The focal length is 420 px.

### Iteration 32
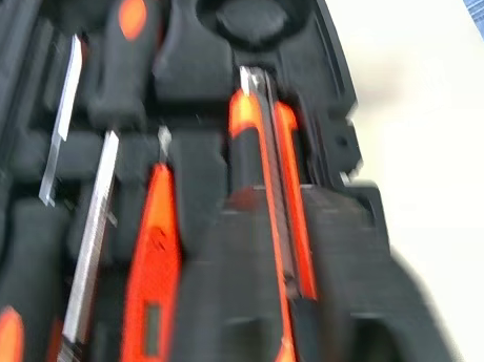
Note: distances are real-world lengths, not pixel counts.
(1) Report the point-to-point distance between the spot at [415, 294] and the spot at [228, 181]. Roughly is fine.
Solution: Best guess: 4 in.

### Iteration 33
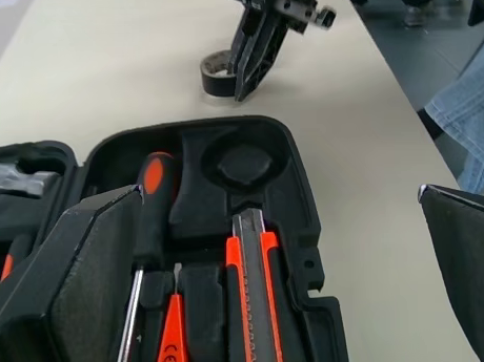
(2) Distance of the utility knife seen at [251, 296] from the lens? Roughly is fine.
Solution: Depth: 8 in.

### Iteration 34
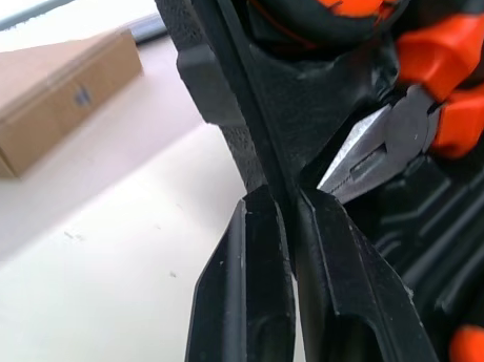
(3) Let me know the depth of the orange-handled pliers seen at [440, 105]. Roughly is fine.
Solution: It's about 5 in away.

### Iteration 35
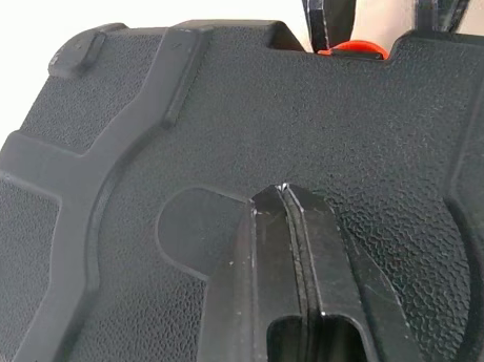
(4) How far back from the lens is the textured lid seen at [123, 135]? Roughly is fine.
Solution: Depth: 5 in.
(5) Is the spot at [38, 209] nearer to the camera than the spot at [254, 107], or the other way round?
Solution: Looks like the spot at [254, 107].
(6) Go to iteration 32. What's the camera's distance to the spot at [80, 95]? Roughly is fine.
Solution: Roughly 7 in from the viewpoint.

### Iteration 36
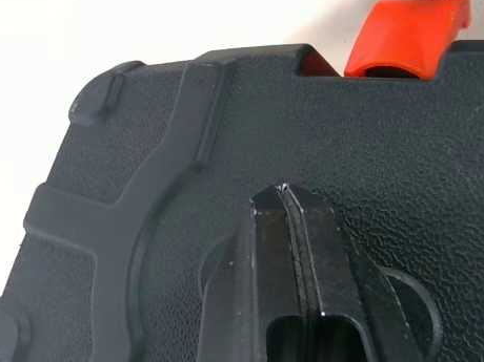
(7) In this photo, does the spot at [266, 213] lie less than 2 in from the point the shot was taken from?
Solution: no
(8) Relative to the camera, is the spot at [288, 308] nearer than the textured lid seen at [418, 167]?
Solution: yes

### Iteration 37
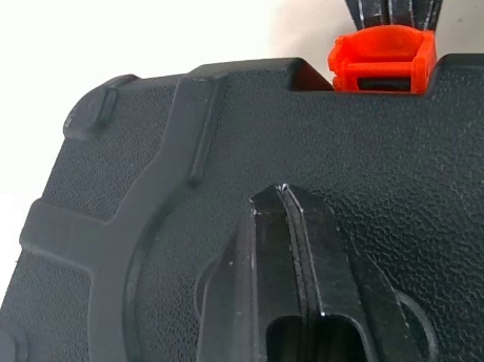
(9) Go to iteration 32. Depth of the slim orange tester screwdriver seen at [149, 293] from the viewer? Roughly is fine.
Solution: 5 in, roughly.
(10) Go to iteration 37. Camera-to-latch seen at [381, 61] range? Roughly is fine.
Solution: It's about 5 in away.
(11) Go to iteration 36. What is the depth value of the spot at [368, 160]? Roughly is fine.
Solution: That's 4 in.
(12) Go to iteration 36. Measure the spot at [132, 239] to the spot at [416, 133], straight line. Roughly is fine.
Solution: About 3 in, straight-line.
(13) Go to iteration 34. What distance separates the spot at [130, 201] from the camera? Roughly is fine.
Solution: Depth: 9 in.
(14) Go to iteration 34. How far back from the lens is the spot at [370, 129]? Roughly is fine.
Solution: 4 in or so.
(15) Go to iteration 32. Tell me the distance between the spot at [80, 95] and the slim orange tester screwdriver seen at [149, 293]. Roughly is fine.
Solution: Around 4 in.
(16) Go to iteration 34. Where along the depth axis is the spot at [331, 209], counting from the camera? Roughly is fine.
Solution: Estimated at 3 in.
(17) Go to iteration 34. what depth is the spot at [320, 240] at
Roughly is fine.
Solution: 3 in from the camera.
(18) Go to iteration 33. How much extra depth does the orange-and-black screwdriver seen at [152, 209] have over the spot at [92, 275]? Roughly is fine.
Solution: by 7 in
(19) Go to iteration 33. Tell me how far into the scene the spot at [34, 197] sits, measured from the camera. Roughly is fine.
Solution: The depth is 11 in.
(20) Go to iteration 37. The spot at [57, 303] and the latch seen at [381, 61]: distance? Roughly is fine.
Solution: Somewhere around 5 in.
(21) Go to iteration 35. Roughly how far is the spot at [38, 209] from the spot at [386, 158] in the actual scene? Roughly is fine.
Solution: About 5 in apart.
